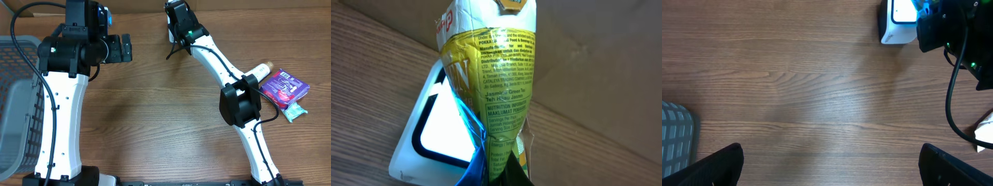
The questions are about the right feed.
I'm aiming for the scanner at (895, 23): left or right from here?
Hmm, right.

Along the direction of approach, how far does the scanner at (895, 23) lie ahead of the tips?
Close to 352 mm.

